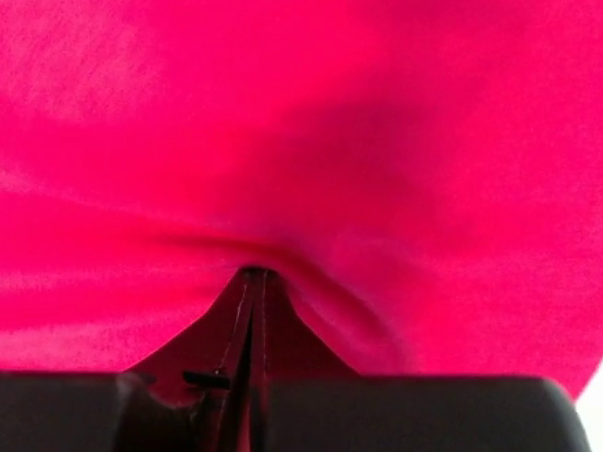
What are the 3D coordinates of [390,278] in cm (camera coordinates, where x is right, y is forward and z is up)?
(2.6, 16.0, -1.5)

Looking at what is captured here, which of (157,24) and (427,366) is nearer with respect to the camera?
(157,24)

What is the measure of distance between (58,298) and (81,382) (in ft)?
0.460

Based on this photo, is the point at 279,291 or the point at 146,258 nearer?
the point at 279,291

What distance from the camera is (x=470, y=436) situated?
0.032m

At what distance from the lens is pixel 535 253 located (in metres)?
0.152

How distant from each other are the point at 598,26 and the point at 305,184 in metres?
0.080

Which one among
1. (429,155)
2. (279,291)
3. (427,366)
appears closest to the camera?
(279,291)

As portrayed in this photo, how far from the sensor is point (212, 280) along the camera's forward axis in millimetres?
158

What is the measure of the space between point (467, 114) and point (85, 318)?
126 millimetres

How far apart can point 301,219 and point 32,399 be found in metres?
0.123

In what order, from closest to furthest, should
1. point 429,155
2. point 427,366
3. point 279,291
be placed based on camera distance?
point 279,291 < point 429,155 < point 427,366

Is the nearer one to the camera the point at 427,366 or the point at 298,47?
the point at 298,47

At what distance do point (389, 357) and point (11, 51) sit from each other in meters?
0.136

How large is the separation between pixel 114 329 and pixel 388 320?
8.4 cm

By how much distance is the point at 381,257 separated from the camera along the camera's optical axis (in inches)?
6.18

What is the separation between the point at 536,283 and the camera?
0.507ft

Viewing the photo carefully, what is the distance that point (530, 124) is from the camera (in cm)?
14.1

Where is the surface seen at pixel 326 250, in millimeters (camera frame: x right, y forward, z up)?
(7, 157, -7)

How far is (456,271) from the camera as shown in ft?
0.513

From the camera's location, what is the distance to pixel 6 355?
0.165 metres

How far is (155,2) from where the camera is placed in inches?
4.94

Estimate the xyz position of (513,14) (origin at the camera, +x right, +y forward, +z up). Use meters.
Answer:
(0.050, 0.129, 0.051)
